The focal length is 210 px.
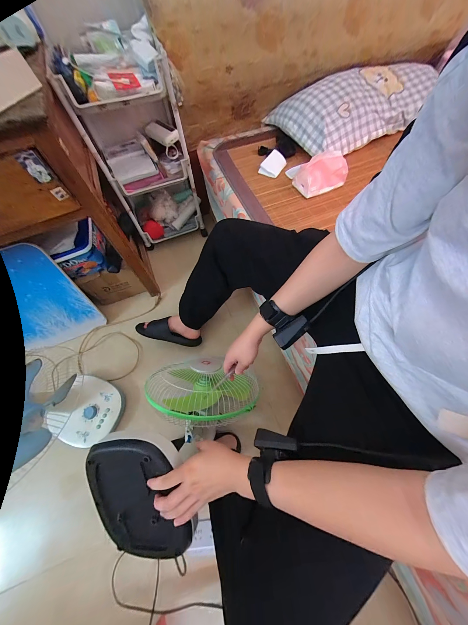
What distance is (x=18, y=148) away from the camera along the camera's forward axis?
1.314 feet

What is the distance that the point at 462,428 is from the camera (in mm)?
252

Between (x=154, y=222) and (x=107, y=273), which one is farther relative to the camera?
(x=154, y=222)

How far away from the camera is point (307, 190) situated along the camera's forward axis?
0.683 metres

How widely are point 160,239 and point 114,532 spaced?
0.982 m

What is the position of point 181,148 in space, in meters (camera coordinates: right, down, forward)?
(-0.187, -0.588, 0.772)

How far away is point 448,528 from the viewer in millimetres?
177

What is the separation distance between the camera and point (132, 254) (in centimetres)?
72.5

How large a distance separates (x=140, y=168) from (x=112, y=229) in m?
0.324

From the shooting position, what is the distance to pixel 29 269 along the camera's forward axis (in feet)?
2.191

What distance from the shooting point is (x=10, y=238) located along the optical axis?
1.756 ft

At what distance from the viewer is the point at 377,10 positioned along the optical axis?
71.5 cm

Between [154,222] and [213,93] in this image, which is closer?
[213,93]

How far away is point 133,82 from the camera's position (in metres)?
0.551

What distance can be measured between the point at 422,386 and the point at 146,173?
3.214ft

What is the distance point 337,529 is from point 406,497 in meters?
0.086

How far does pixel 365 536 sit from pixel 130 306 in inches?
37.86

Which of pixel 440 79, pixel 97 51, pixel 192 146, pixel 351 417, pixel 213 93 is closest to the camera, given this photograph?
pixel 440 79

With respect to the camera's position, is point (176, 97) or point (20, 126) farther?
point (176, 97)

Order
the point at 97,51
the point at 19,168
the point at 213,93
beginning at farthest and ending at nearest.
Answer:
the point at 213,93, the point at 97,51, the point at 19,168

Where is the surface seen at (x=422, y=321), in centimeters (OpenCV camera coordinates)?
(21.1, 1.0, 24.1)

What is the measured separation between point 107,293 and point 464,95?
1.009 metres

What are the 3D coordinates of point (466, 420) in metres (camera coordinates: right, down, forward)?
(0.272, 0.127, 0.252)
